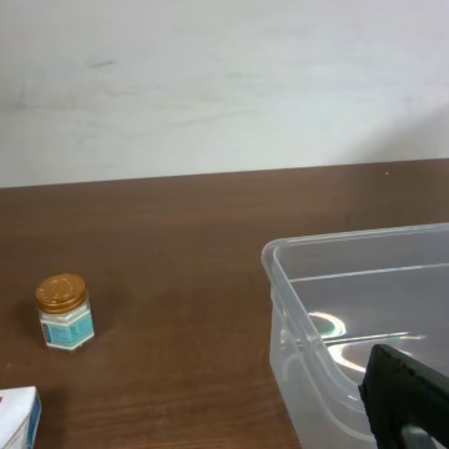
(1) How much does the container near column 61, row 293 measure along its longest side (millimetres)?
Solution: Approx. 60 mm.
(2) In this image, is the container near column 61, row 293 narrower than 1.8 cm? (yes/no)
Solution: No.
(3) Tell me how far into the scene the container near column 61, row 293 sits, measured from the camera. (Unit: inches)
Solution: Approx. 12.1 in.
